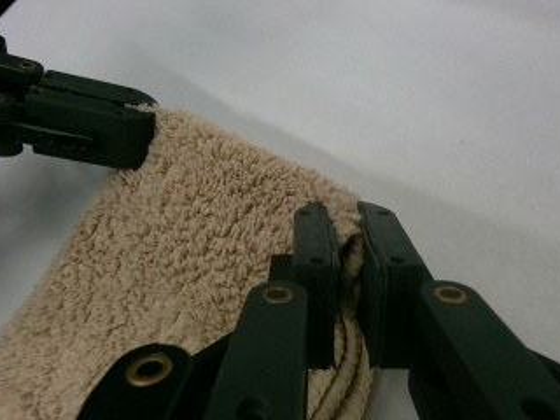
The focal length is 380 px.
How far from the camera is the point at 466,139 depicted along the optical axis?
0.390 feet

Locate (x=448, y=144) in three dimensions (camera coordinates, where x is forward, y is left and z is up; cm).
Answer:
(12.1, -5.6, 2.2)

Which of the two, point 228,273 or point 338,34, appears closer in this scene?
point 228,273

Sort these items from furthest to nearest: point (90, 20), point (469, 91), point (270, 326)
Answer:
point (90, 20) > point (469, 91) > point (270, 326)

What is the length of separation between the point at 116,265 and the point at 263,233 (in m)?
0.062

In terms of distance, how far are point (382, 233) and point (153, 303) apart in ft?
0.246

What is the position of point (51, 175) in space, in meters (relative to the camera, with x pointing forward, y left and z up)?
(0.212, 0.121, 0.018)

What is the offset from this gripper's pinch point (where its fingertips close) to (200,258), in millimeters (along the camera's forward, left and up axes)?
(6, 41, -8)

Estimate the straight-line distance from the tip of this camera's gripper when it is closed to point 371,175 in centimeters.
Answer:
2.9

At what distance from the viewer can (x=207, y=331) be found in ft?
0.337

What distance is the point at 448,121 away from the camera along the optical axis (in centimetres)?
12.4

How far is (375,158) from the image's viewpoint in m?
0.131

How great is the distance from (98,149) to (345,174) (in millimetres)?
92

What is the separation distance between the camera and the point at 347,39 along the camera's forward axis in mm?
156

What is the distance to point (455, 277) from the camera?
0.106 m

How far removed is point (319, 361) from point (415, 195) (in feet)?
0.224

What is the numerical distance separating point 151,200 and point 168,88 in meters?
0.080

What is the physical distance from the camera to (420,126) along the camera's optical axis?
127 mm

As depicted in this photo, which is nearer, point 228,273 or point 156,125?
point 228,273

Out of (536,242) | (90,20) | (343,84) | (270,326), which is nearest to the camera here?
(270,326)

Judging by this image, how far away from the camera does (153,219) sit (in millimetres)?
136

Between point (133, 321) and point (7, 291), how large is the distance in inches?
4.53

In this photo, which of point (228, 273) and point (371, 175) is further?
point (371, 175)

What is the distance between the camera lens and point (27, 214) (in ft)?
0.686

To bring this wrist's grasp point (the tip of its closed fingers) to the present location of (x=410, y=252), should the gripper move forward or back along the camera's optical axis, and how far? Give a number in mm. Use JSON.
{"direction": "back", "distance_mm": 38}

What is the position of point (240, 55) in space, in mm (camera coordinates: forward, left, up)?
(181, 18, 73)

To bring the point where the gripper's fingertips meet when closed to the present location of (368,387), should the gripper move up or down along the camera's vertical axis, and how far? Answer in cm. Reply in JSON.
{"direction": "down", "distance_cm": 3.4}
